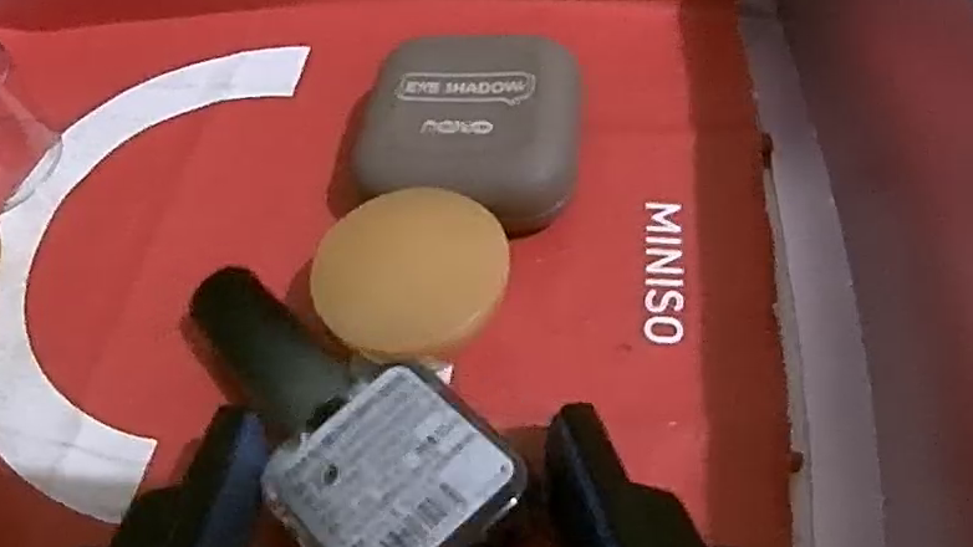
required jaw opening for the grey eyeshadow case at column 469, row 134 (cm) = 5
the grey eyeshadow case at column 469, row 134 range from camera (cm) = 16
